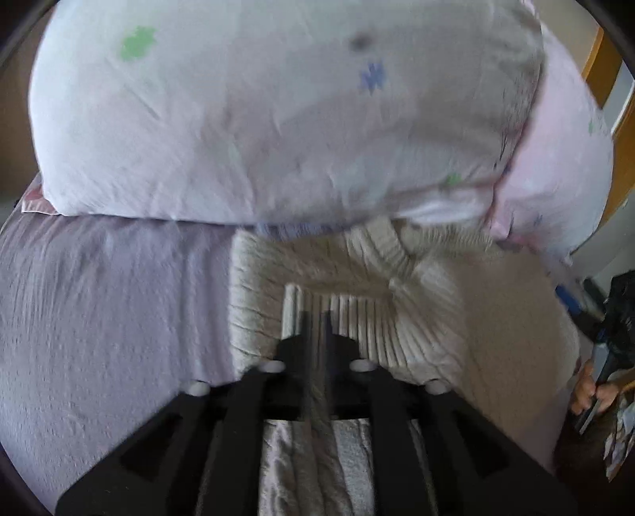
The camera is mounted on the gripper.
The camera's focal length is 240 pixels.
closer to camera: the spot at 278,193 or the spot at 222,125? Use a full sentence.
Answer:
From the camera's viewpoint, the closer of the spot at 278,193 and the spot at 222,125 is the spot at 222,125.
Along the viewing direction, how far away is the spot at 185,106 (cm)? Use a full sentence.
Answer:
The distance between the lens and the spot at 185,106 is 9.3 centimetres.
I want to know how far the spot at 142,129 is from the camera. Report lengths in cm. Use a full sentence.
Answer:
The picture puts the spot at 142,129 at a depth of 9.5 centimetres.
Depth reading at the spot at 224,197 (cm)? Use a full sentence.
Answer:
The picture puts the spot at 224,197 at a depth of 14.7 centimetres.
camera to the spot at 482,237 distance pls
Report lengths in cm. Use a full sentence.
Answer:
The spot at 482,237 has a depth from the camera of 25.5 centimetres.
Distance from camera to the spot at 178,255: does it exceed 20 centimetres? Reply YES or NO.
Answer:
NO
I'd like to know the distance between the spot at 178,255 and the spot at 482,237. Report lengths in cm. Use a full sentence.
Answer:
The estimated distance from the spot at 482,237 to the spot at 178,255 is 32.3 centimetres.
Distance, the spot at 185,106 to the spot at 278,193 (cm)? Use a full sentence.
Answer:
Between the spot at 185,106 and the spot at 278,193, the distance is 8.1 centimetres.
